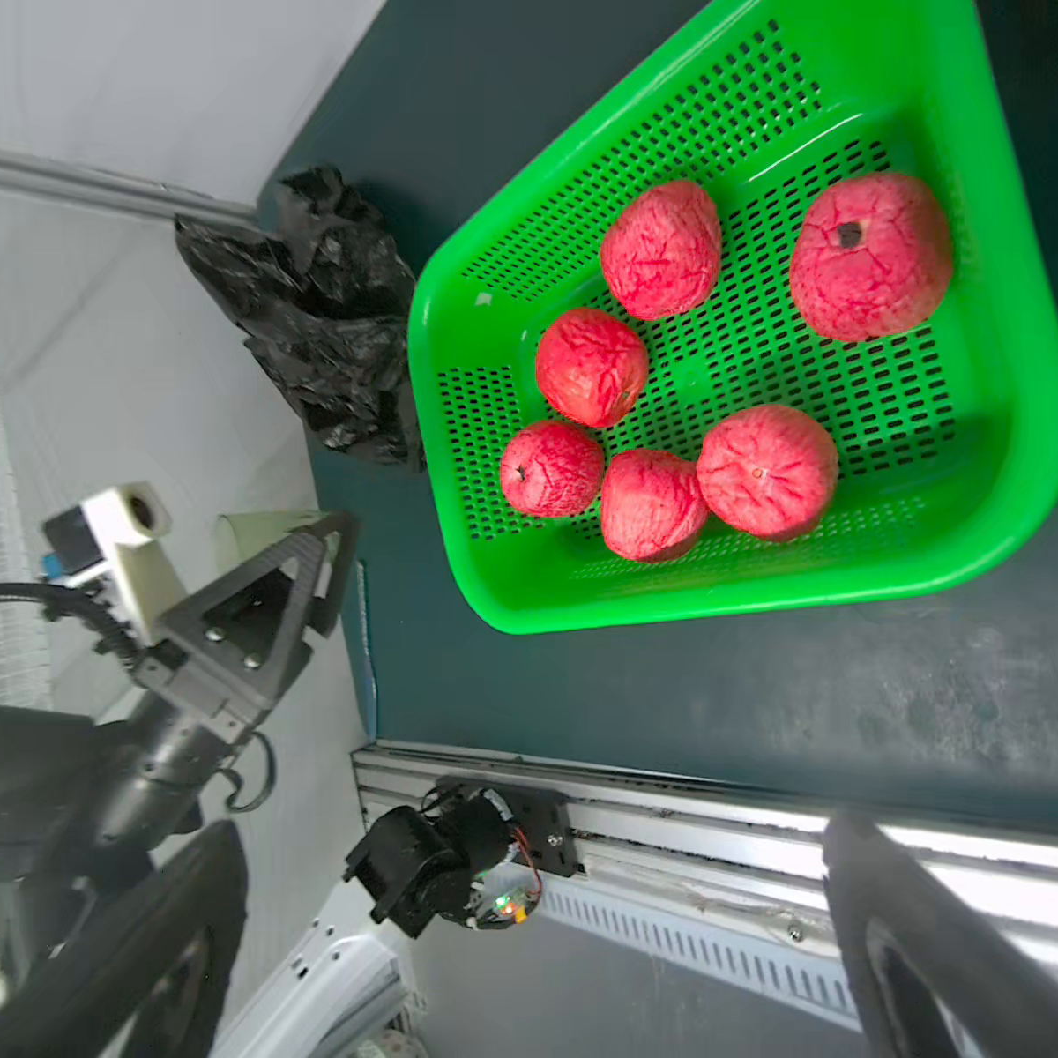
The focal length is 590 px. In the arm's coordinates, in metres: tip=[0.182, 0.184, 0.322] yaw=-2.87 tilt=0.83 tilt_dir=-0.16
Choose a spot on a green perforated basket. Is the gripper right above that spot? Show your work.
Green perforated basket: pixel (1039, 366)
Where the gripper would land: (882, 601)
Offset right in the picture ≈ 0.039 m
Offset up in the picture ≈ 0.088 m
Picture right, in the arm's axes = (cos(yaw), sin(yaw)) = (cos(-2.87), sin(-2.87)) = (-0.963, -0.268)
Picture up, in the arm's axes = (-sin(yaw), cos(yaw)) = (0.268, -0.963)
Move = offset right · picture right + offset up · picture up = 0.039 · (-0.963, -0.268) + 0.088 · (0.268, -0.963) = (-0.014, -0.095) m
Target = tip + move = (0.182, 0.184) + (-0.014, -0.095) = (0.168, 0.089) m
Distance to move = √((-0.014)² + (-0.095)²) = 0.096 m
Lined up (within 0.02 m)? 0.096 ≥ 0.02, so no
